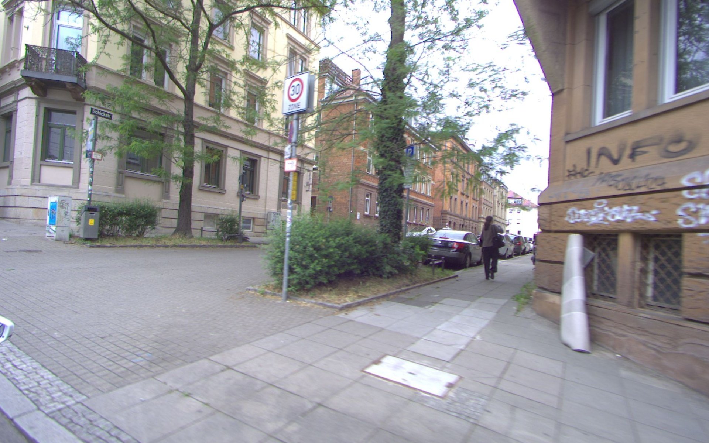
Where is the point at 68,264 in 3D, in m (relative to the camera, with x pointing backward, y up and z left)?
(-7.32, -0.65, 5.79)

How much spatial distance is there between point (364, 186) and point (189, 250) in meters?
20.2

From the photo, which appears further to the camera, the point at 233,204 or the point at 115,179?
the point at 233,204

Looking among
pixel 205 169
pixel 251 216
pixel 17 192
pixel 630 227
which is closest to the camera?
pixel 630 227

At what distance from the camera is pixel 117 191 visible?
557 inches

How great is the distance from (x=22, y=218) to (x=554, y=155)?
16377mm

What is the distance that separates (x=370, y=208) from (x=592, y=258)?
1048 inches

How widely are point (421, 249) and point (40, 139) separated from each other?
45.6ft

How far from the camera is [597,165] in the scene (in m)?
5.09

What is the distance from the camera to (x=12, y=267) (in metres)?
6.59

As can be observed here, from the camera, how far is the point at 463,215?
56403 mm

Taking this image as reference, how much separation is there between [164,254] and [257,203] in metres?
10.6

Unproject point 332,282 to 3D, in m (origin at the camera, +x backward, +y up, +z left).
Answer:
(-6.66, -0.91, 0.43)

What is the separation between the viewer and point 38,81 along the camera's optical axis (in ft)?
40.7

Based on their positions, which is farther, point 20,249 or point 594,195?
point 20,249

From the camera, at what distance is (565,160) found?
560cm

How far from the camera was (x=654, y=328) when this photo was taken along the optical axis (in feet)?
13.4

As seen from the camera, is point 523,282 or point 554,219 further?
point 523,282

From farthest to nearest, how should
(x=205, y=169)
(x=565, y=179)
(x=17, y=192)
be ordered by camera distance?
1. (x=205, y=169)
2. (x=17, y=192)
3. (x=565, y=179)

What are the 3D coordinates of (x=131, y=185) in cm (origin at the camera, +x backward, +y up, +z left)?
(-1464, 179, 904)

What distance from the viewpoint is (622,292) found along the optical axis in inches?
179

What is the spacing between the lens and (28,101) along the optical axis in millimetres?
12894

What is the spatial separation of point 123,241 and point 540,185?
36.8 ft
